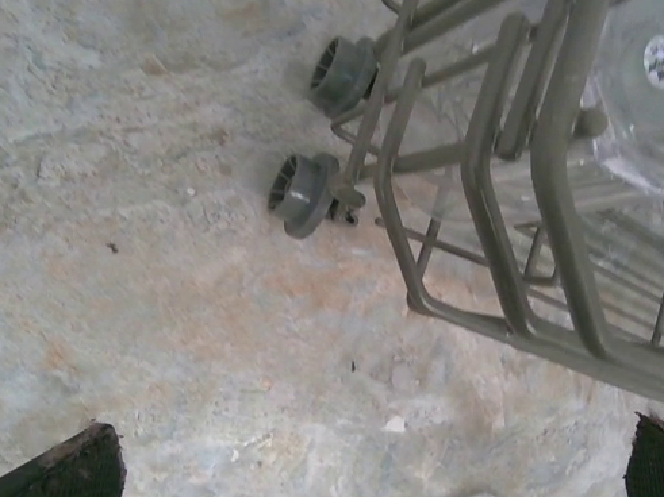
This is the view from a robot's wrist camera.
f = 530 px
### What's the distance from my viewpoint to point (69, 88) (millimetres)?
198 millimetres

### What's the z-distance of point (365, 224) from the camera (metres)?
0.246 metres

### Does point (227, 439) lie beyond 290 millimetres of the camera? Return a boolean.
false

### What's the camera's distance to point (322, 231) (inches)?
9.4 inches

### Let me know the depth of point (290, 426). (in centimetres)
23.1 centimetres

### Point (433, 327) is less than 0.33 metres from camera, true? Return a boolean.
true

